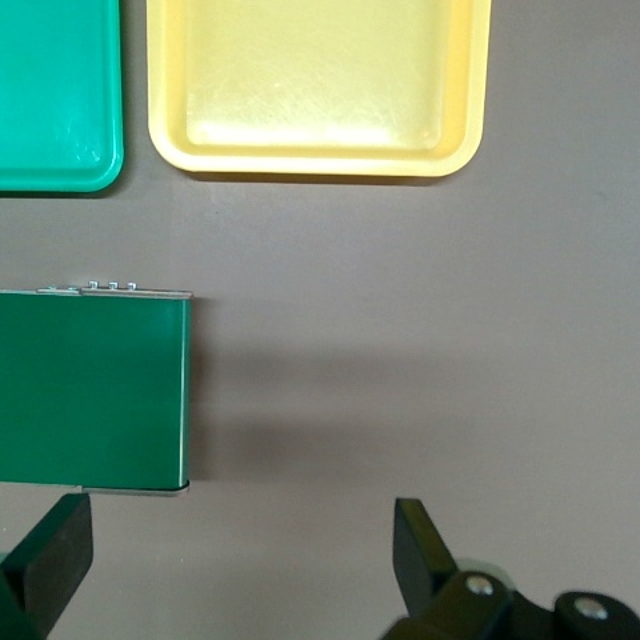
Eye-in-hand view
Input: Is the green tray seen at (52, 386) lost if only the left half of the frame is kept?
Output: No
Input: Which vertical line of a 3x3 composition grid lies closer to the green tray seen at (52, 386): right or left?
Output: Left
